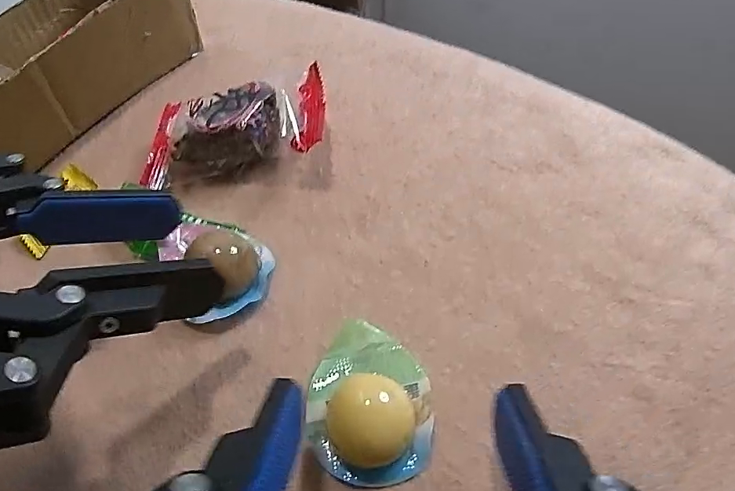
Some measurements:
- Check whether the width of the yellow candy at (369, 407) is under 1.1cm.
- No.
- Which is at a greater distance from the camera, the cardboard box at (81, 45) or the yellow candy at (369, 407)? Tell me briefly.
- It would be the cardboard box.
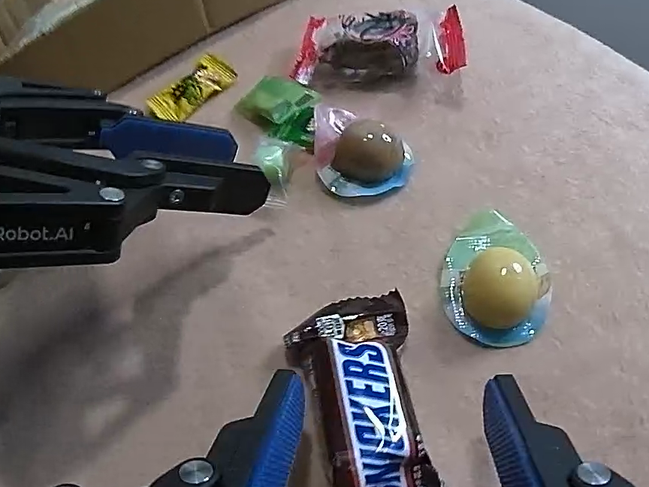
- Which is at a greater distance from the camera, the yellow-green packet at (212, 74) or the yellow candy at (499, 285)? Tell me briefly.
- It would be the yellow-green packet.
